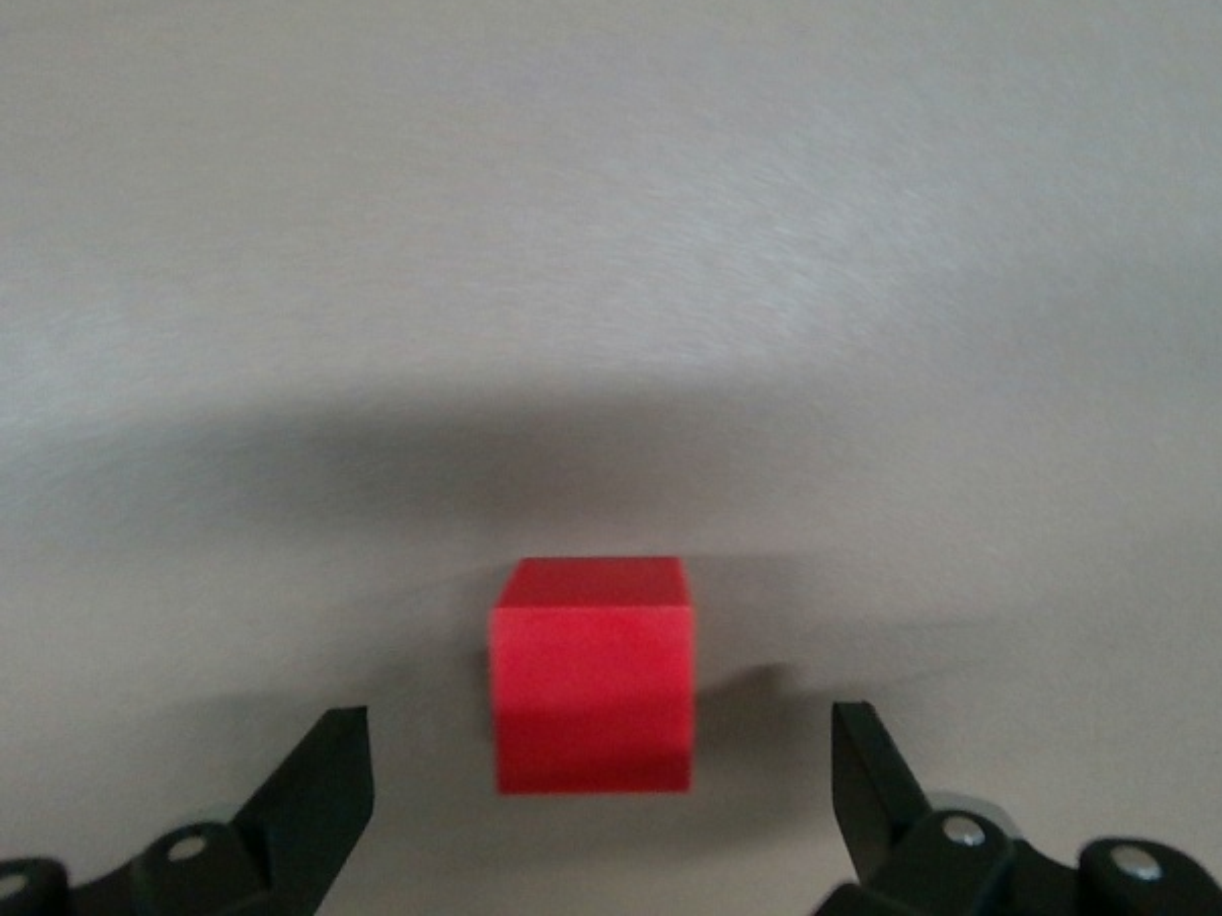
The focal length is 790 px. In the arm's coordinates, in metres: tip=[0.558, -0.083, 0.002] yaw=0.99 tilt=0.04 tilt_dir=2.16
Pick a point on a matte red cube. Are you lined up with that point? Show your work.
Matte red cube: pixel (592, 633)
Spot straight below the gripper: (601, 718)
Error right in the image: about 0.000 m
Error up in the image: about 0.027 m
Image right, in the arm's axes = (cos(yaw), sin(yaw)) = (cos(0.99), sin(0.99)) = (0.549, 0.836)
Image up, in the arm's axes = (-sin(yaw), cos(yaw)) = (-0.836, 0.549)
Move = error right * image right + error up * image up = 0.000 * (0.549, 0.836) + 0.027 * (-0.836, 0.549) = (-0.023, 0.015) m
Target = tip + move = (0.558, -0.083) + (-0.023, 0.015) = (0.535, -0.068) m
Distance to move = sqrt((-0.023)^2 + 0.015^2) = 0.027 m
Lined up (within 0.02 m)? 0.027 >= 0.02, so no
